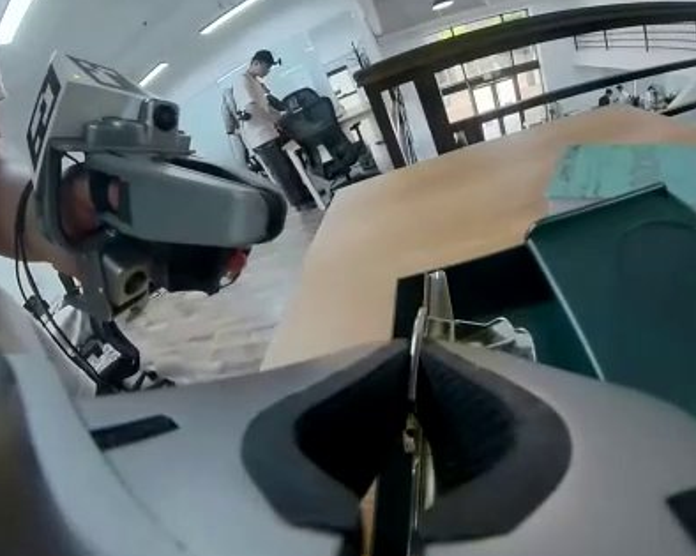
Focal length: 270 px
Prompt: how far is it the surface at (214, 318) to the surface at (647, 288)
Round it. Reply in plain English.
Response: Roughly 2.41 m.

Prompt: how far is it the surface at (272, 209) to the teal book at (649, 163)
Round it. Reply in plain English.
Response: Roughly 0.42 m.

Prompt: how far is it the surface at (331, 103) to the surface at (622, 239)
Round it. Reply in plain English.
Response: Roughly 2.22 m.

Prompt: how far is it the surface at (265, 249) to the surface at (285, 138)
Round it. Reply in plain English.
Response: Roughly 1.09 m.

